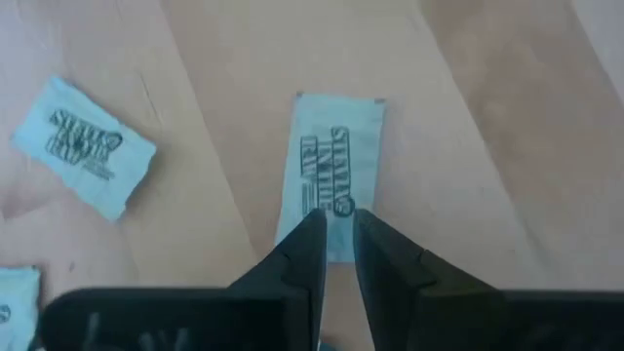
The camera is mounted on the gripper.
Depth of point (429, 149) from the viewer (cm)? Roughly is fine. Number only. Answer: 11
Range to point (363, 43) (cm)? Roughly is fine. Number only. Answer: 12
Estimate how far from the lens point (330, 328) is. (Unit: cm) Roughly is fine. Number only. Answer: 11
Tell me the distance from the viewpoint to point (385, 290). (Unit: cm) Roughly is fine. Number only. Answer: 7
